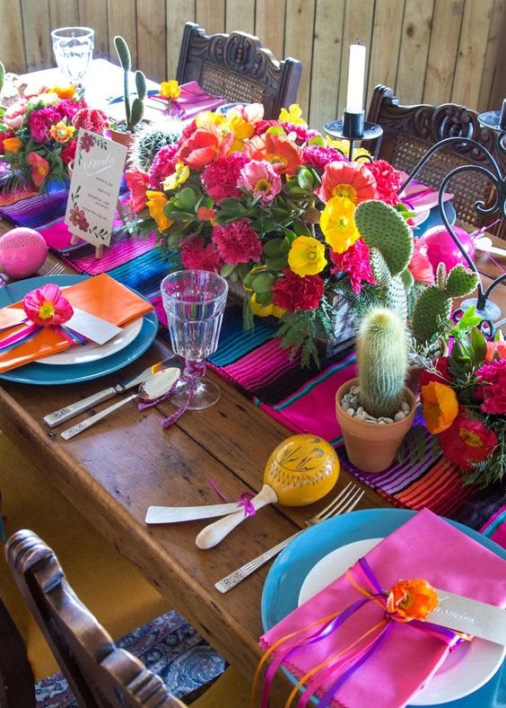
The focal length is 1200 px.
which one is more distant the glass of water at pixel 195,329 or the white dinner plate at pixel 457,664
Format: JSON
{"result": "glass of water"}
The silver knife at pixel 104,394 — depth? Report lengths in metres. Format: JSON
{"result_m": 1.48}
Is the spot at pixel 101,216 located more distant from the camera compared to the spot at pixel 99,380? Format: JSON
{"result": true}
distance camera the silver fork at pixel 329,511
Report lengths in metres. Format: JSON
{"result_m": 1.32}
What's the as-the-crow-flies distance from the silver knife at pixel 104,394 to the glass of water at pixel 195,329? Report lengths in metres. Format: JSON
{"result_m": 0.15}
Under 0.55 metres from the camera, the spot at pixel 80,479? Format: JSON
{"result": false}
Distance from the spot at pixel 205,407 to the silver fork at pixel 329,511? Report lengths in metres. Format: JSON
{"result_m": 0.24}
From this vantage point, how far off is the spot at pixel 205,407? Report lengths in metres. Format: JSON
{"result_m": 1.48}
